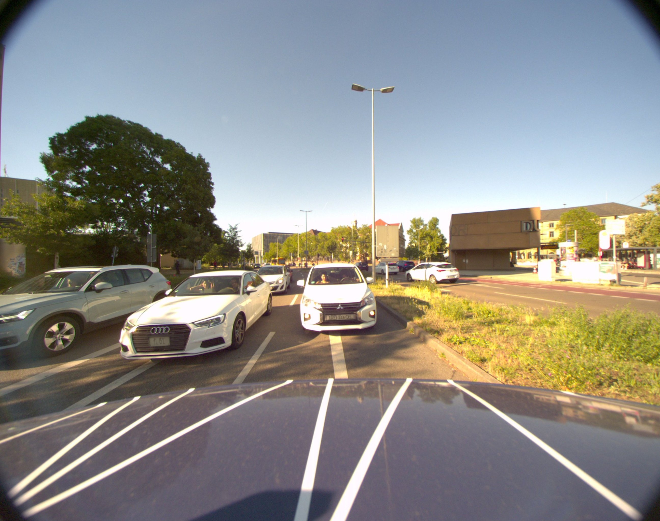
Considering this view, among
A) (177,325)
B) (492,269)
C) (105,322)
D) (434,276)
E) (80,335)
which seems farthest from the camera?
(492,269)

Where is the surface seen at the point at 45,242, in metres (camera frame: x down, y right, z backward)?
(-0.83, -11.68, -9.49)

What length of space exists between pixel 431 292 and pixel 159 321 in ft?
32.2

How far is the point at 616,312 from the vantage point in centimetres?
714

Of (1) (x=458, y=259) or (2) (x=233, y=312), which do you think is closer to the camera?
(2) (x=233, y=312)

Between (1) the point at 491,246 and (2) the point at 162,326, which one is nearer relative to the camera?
(2) the point at 162,326

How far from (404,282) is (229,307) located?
15872 millimetres

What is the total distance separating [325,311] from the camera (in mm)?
4539

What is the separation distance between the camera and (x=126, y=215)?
27.6 metres

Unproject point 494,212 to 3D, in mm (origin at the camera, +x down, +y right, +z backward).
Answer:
(-6277, 20214, -28658)

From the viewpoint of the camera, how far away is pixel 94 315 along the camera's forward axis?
16.1ft

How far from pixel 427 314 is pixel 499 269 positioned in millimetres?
31980

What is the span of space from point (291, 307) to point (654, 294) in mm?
15312

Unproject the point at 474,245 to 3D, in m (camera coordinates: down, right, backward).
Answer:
(-2.29, 18.30, -29.61)

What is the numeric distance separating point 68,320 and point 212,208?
36243 millimetres

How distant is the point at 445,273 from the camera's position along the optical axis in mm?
14444

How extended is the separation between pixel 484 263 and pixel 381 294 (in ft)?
95.2

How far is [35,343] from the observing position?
153 inches

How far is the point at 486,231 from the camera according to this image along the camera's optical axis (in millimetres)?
29061

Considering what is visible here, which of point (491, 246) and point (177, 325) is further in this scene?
point (491, 246)

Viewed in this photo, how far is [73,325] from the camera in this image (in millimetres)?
4520

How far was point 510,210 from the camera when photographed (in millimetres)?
27947

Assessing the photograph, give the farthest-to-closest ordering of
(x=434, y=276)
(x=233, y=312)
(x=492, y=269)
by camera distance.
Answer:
1. (x=492, y=269)
2. (x=434, y=276)
3. (x=233, y=312)
